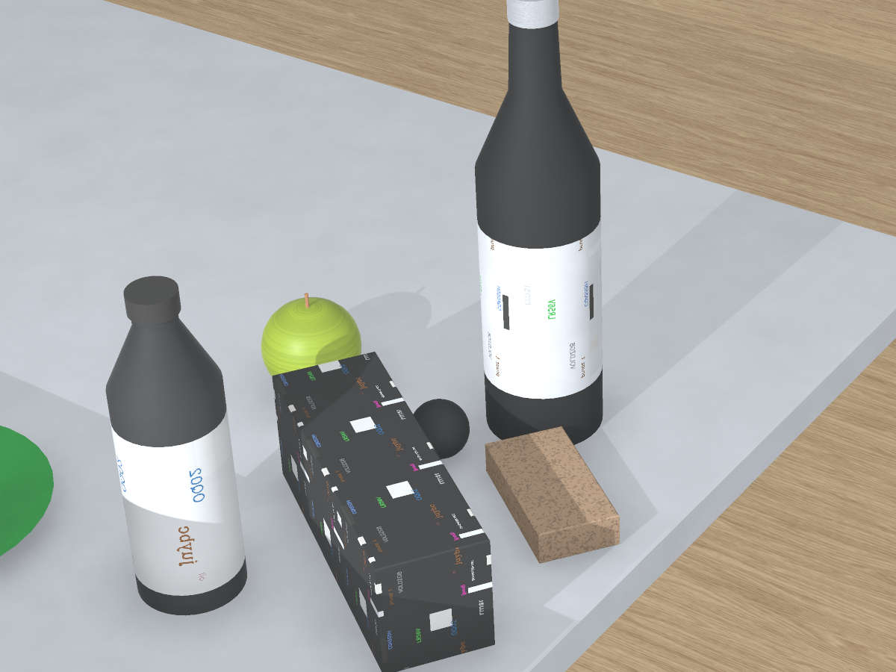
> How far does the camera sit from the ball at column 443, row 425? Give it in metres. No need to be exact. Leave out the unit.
1.4
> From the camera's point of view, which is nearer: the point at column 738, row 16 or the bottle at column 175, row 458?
bottle at column 175, row 458
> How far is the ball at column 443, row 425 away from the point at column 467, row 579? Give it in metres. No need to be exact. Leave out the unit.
0.2
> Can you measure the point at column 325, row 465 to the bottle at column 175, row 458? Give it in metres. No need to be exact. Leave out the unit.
0.1
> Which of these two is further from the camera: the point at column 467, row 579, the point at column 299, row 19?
point at column 299, row 19
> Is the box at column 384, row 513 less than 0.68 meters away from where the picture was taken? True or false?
false
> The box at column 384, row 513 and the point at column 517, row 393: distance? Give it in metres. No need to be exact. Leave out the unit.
0.2
